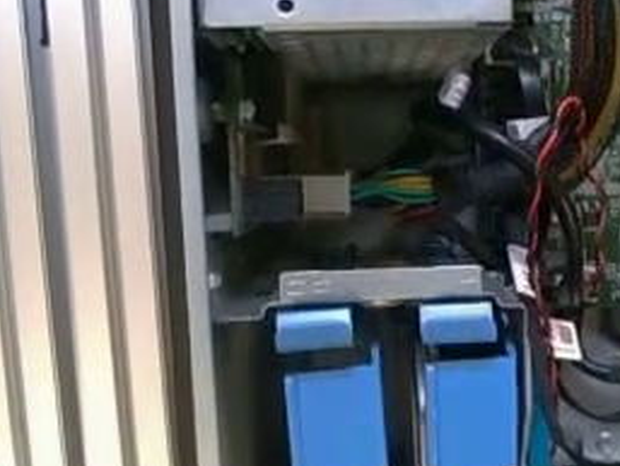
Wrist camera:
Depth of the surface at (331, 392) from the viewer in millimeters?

210 millimeters

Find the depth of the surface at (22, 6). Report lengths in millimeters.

353 millimeters

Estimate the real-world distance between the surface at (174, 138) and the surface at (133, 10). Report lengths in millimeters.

172 millimeters

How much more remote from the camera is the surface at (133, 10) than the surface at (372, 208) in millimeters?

63 millimeters

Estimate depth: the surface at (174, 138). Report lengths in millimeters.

194 millimeters

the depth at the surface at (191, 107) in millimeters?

193 millimeters

